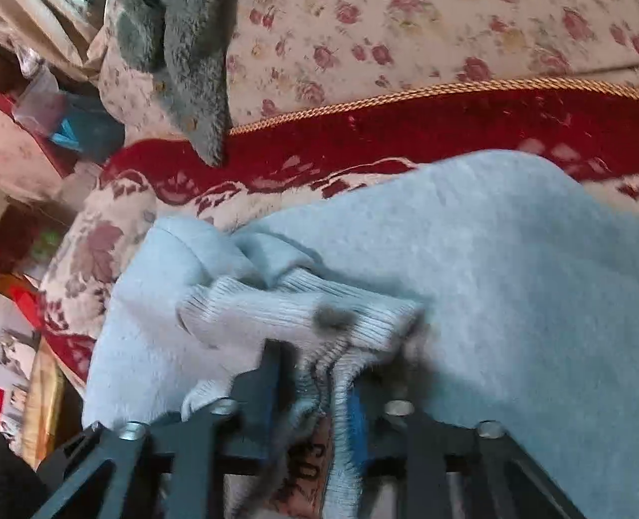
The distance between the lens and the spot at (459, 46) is 0.204 meters.
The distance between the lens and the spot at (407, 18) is 0.212 meters.
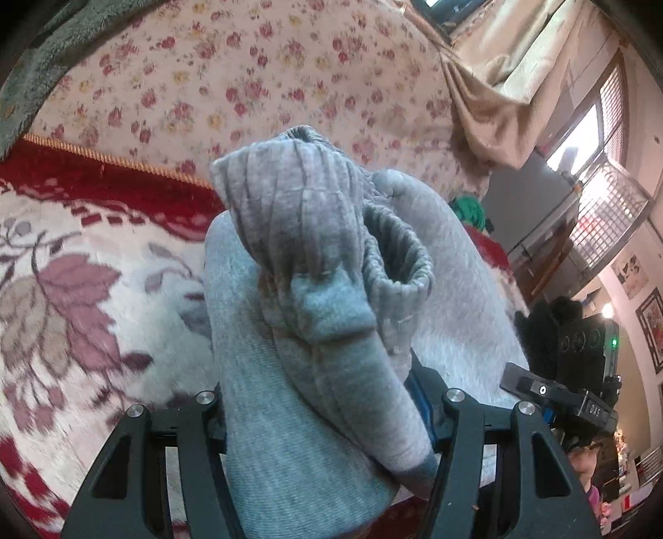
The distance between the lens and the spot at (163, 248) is 0.237 meters.
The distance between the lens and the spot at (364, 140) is 0.461 meters.
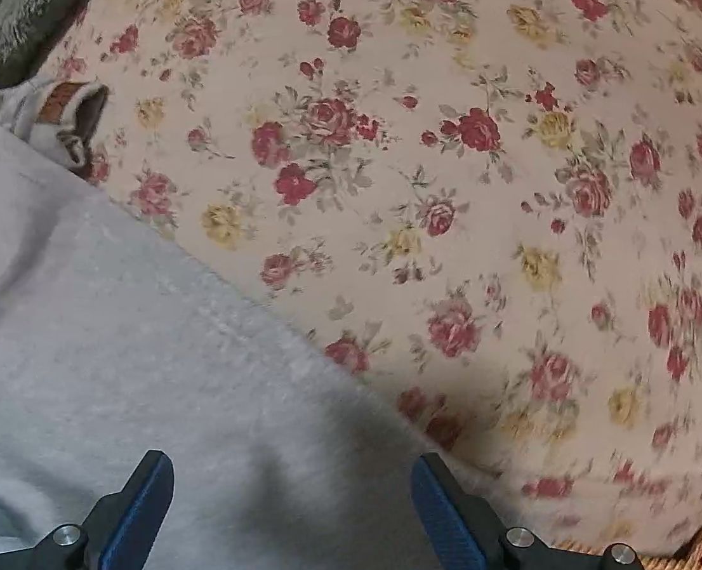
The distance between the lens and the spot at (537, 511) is 0.189 meters.
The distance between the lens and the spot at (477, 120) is 0.187 meters.
